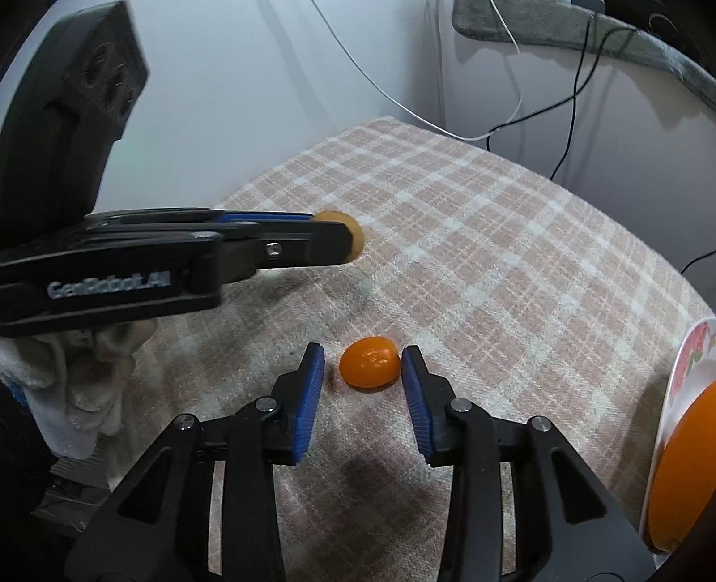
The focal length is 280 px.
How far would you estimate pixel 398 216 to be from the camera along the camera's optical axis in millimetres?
196

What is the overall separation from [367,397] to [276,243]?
8.2 cm

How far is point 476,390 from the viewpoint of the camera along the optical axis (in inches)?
4.54

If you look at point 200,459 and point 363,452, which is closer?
point 200,459

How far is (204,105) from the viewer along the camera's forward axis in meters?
0.202

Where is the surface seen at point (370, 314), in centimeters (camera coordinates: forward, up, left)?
(15.2, -1.8, -0.6)

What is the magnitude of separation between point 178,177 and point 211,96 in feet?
0.303

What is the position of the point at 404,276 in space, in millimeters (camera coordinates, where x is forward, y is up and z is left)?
(163, 4, -27)

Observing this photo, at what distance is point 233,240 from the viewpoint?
0.074 m

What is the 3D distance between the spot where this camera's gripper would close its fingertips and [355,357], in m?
0.007

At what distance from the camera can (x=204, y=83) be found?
0.614ft

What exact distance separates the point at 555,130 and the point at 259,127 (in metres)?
0.383

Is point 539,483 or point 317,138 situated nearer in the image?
point 539,483

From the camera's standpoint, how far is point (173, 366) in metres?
0.147

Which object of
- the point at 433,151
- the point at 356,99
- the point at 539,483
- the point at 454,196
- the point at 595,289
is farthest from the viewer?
the point at 356,99

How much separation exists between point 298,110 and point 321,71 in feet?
0.193

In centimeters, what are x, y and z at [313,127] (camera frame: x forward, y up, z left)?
(29.8, 19.2, 5.7)

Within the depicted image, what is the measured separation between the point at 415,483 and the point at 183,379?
0.476ft

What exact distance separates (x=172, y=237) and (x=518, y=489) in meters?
0.107

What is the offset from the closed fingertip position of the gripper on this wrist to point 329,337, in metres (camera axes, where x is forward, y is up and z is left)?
(0.018, 0.007, 0.018)

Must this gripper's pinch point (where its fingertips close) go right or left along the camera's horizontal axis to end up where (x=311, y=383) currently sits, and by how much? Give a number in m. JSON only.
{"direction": "left", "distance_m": 0.018}

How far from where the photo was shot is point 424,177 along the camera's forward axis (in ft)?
0.728

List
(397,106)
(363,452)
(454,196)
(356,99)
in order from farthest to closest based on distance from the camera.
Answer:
(397,106), (356,99), (454,196), (363,452)

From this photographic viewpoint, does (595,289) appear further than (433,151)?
No

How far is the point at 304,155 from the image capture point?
287 mm

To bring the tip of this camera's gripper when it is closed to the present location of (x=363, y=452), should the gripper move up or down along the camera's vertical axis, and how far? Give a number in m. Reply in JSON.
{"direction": "down", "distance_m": 0.039}

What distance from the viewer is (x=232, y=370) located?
141mm
